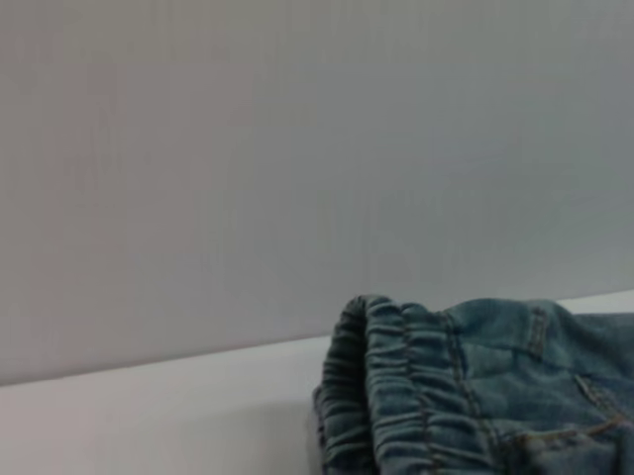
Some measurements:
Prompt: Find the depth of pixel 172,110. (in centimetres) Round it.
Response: 28 cm

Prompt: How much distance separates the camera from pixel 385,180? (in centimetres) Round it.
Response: 33 cm

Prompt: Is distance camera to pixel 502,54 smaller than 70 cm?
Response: Yep

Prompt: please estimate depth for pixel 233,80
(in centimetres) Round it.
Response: 28 cm

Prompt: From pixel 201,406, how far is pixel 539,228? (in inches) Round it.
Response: 9 in

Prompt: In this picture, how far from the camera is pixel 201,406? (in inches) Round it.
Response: 13 in

